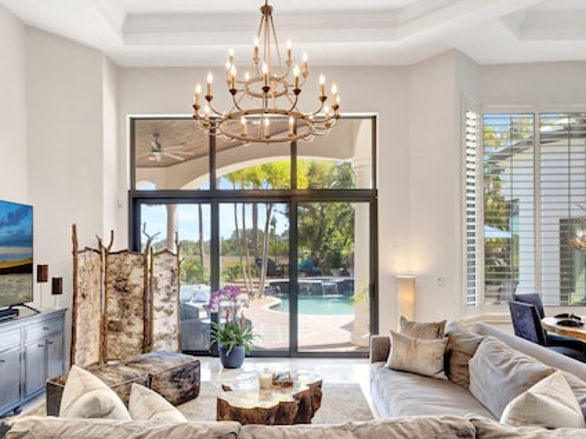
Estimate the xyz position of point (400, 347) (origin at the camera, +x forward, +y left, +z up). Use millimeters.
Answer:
(3642, -858, -1030)

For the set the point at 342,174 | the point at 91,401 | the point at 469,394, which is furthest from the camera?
the point at 342,174

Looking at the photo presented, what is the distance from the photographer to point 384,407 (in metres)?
3.15

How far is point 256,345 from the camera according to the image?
19.2ft

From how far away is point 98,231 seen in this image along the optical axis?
5213 millimetres

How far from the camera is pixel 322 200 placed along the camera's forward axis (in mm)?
5974

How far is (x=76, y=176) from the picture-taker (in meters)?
5.18

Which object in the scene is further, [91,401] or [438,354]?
[438,354]

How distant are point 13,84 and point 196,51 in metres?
2.01

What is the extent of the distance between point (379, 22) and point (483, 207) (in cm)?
252

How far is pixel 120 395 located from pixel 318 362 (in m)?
2.83

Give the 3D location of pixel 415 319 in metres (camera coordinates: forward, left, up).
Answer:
(5.59, -1.50, -1.24)

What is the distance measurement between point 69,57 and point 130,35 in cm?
75

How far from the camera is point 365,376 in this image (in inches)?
198

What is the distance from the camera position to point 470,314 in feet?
18.1

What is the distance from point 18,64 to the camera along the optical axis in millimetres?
4951

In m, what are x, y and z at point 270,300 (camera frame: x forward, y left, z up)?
(5.91, 0.30, -1.06)

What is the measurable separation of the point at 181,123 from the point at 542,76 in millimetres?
4600

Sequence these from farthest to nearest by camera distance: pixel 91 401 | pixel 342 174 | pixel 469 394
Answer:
pixel 342 174, pixel 469 394, pixel 91 401

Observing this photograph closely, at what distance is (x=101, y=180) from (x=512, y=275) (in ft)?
16.7

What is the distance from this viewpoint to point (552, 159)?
5839 mm

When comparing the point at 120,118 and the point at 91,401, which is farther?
the point at 120,118

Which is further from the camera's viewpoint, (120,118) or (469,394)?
(120,118)
